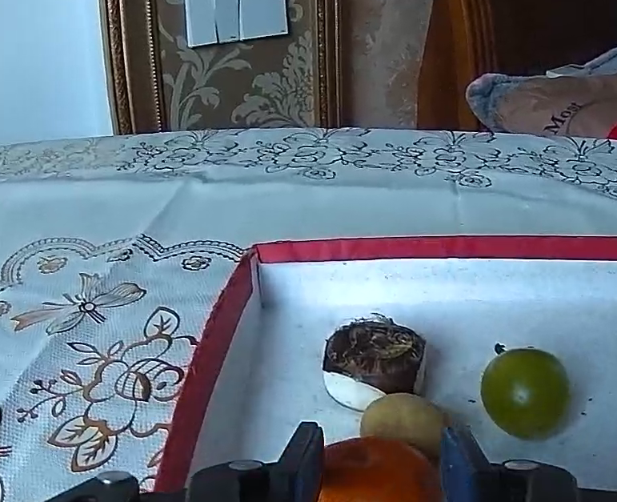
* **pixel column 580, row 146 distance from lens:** 21.0 in
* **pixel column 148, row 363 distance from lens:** 10.6 in
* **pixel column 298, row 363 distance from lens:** 10.3 in
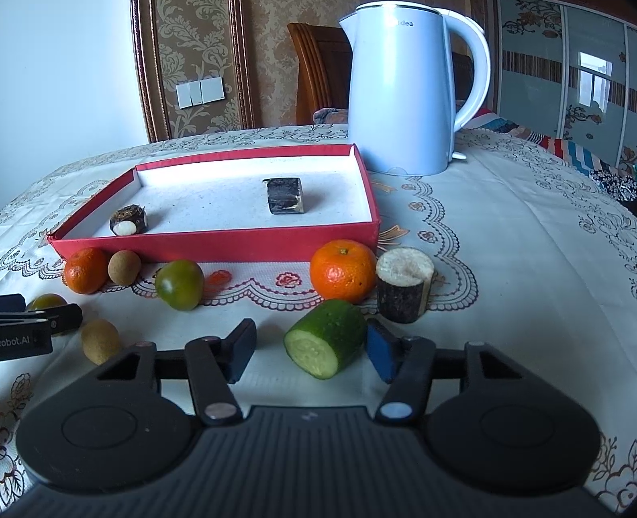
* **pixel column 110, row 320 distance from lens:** 7.0 in
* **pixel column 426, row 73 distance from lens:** 11.9 in
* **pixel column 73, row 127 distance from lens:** 28.0 in
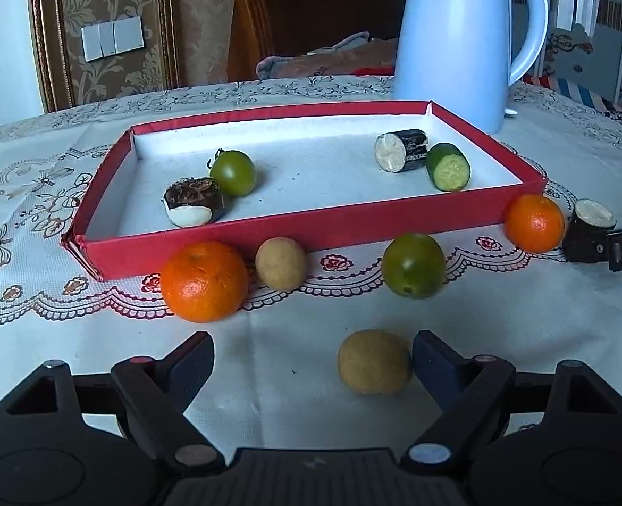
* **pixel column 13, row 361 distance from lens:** 6.4 in
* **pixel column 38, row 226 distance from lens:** 10.5 in
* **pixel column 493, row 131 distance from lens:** 17.4 in
